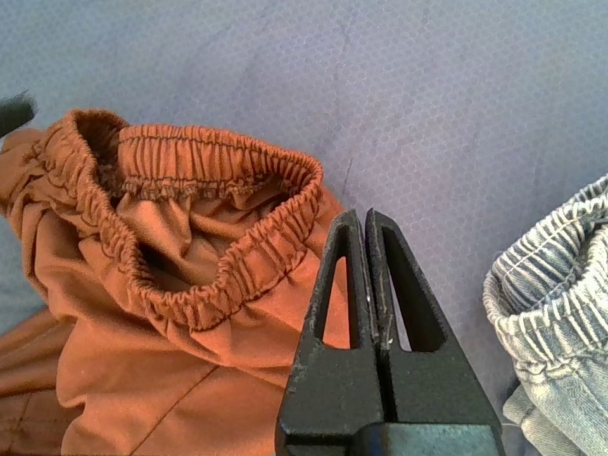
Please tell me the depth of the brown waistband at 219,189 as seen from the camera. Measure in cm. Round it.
25

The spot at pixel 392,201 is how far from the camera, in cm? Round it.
32

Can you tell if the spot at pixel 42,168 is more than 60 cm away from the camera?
No.

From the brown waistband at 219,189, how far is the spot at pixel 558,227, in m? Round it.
0.20

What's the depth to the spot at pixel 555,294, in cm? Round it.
23

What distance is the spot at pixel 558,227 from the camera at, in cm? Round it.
23

